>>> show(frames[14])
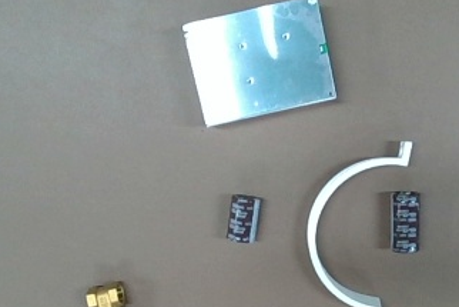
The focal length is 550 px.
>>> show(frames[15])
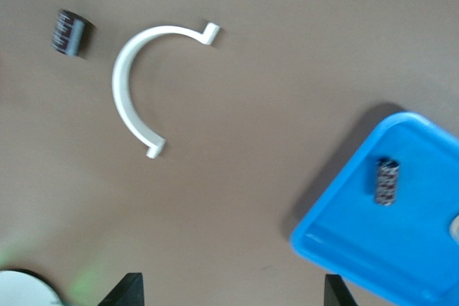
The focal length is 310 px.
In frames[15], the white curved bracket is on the left.
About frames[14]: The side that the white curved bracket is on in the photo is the right.
